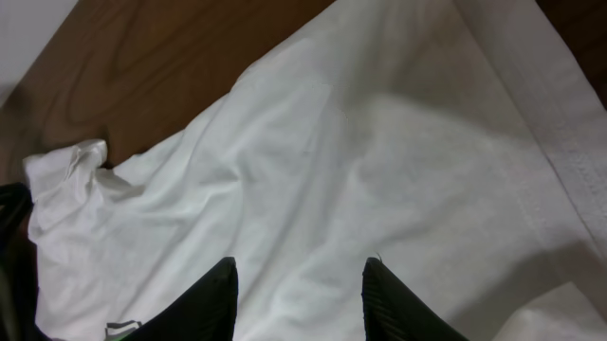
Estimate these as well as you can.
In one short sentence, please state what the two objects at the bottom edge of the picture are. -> They are the two fingers of the gripper.
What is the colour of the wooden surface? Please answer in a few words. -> Dark brown.
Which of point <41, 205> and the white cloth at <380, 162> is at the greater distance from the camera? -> Point <41, 205>.
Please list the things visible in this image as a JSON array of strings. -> ["cloth", "wooden surface", "gripper fingers"]
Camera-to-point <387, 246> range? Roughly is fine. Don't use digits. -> Nineteen centimetres.
